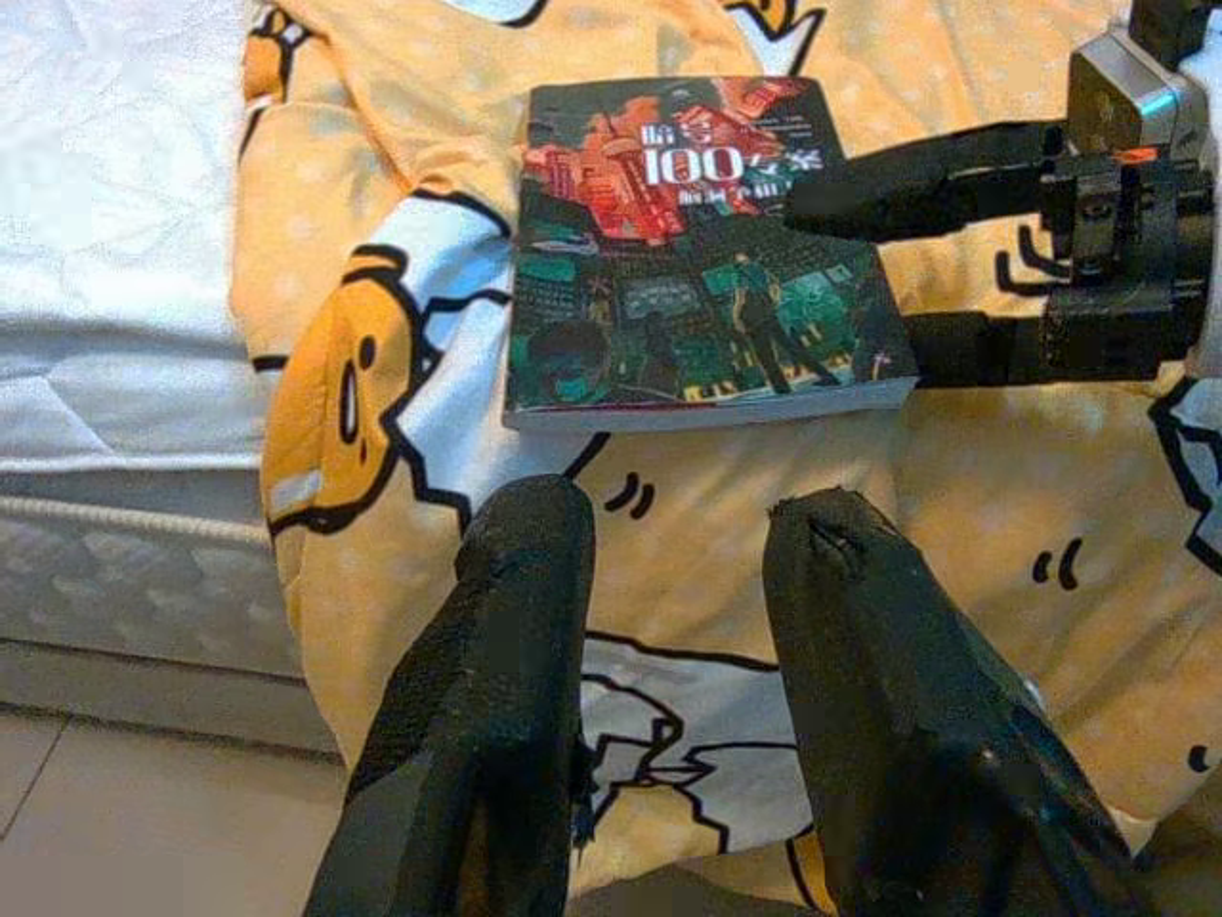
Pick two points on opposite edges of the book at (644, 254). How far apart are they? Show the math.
Physical size ≈ 13.7 cm
Opposite edges: (514, 258), (872, 249)
Size in pixels = √((872 - 514)² + (258 - 249)²) = 358 px
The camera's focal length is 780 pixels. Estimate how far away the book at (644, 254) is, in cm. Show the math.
Distance from the camera = focal length × physical size / size in pixels = 780 × 13.7 / 358 = 29.8 cm
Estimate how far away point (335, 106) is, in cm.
34.8
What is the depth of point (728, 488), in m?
0.294
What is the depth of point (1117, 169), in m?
0.188
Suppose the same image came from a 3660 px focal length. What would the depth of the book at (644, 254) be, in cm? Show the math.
Distance from the camera = focal length × physical size / size in pixels = 3660 × 13.7 / 358 = 140.1 cm
